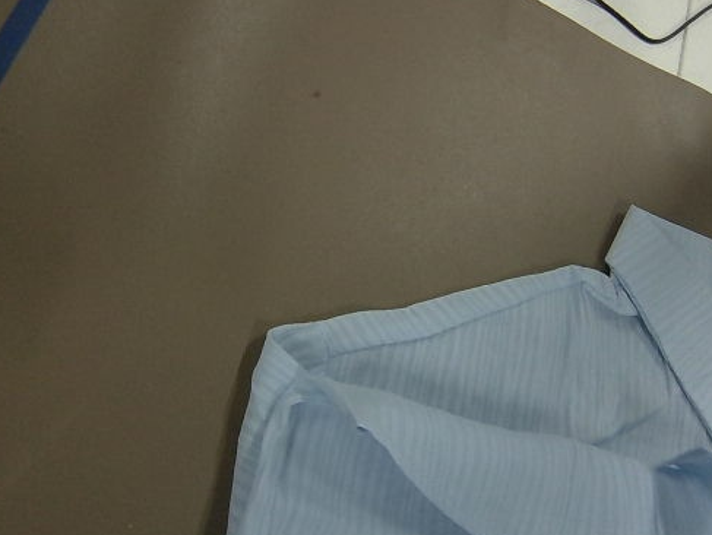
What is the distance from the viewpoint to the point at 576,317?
13.11 inches

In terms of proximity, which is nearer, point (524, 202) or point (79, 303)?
point (79, 303)

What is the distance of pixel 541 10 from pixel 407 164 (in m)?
0.132

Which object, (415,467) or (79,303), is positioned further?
(415,467)

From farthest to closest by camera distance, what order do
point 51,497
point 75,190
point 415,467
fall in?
point 415,467 > point 75,190 > point 51,497

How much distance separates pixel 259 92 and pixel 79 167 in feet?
0.272

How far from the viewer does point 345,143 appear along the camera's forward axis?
309 millimetres

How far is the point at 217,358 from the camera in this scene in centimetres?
26.7

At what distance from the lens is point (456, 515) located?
0.289 m

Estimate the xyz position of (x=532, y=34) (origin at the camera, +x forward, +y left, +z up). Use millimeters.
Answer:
(364, -96, 126)

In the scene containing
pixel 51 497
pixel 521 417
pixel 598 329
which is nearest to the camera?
pixel 51 497

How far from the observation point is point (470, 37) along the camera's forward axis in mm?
349

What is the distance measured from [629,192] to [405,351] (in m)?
0.162

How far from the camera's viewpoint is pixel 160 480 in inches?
9.83

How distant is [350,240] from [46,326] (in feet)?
0.412

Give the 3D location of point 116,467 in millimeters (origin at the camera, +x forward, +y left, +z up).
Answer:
(245, 86, -71)

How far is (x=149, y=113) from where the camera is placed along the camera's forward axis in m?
0.278

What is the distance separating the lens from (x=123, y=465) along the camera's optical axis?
0.246 m

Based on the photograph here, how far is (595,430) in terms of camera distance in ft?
1.062

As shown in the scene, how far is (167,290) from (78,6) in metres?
0.124

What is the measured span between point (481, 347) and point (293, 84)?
147 mm

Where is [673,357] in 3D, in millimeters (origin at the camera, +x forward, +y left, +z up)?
(347, -161, -46)
